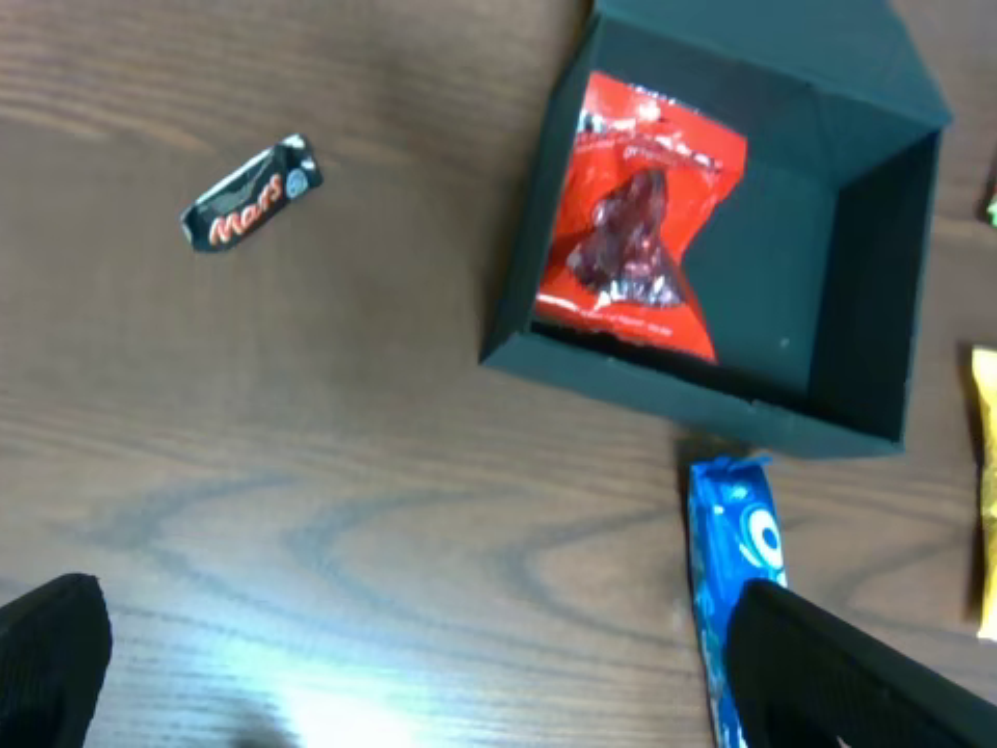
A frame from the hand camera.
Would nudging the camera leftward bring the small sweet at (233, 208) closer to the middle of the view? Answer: yes
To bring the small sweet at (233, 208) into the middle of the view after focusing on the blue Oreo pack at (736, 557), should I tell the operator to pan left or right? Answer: left
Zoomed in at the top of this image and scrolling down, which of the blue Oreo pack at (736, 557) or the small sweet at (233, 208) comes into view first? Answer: the small sweet
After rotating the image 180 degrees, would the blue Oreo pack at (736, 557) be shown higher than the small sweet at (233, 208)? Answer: yes
